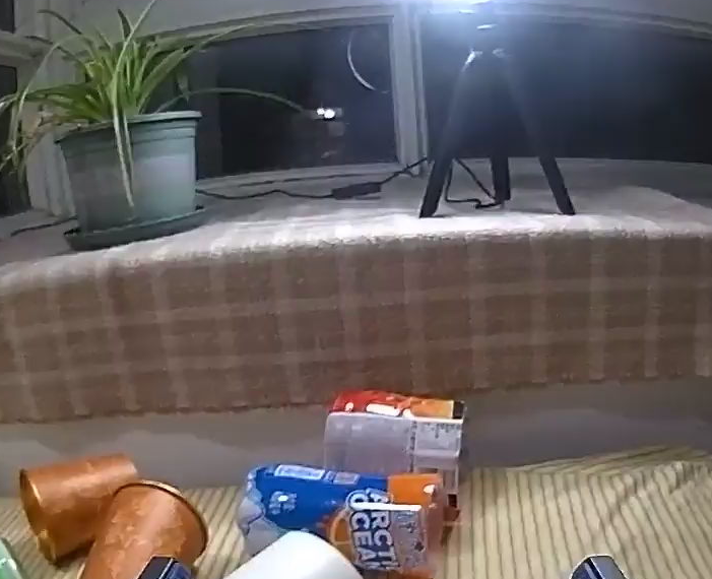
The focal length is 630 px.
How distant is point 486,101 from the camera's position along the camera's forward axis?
0.516 meters

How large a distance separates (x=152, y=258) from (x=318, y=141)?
2.603 ft

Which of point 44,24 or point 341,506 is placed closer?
point 341,506

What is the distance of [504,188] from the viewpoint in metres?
0.597

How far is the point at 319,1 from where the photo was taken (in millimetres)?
1082

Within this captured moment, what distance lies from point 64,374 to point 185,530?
0.207 m

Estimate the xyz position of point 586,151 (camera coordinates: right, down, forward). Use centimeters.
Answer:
(45.9, -29.2, 119.1)

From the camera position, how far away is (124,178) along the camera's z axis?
48.6 cm

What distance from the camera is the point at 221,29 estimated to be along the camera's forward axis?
1106mm

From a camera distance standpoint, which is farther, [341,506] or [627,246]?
[627,246]

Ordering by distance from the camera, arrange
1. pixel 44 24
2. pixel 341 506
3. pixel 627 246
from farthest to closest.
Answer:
pixel 44 24, pixel 627 246, pixel 341 506

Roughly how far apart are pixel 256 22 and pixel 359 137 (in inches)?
11.93

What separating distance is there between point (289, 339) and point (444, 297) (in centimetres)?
11.9

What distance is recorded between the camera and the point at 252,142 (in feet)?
3.977

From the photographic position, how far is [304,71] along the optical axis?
3.823 feet

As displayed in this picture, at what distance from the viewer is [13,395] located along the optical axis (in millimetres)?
485

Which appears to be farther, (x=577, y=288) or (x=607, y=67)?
(x=607, y=67)

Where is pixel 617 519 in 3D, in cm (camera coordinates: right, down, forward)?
(17.5, 14.9, 37.0)

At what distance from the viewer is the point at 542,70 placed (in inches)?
45.47

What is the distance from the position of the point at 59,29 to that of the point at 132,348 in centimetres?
93.2

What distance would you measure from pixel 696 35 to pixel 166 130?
3.666 ft

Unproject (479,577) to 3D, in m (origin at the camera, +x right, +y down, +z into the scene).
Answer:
(0.075, 0.173, 0.345)

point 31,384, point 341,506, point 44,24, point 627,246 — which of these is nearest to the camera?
point 341,506
